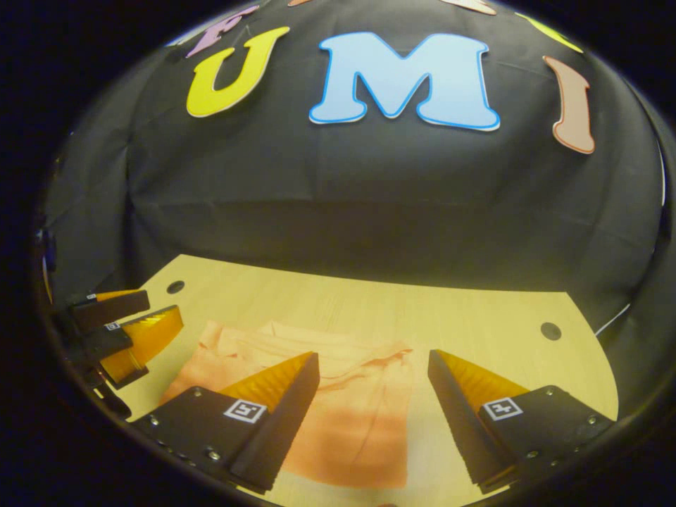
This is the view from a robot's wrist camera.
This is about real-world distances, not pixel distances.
How long would a straight line from the point at <233, 405> to the point at <272, 382> be? Roughly is fine.
4 cm.

please estimate depth for the point at <411, 384>
Roughly is fine.
24 cm.

How far away from the viewer does the point at <500, 223> sit? Roughly is fine.
35 cm.

Which would the camera see as farther away: the point at <501, 345> or the point at <414, 414>?
The point at <501, 345>.

I want to know how far the point at <257, 240> is from the camera. Roughly is fine.
50 cm.

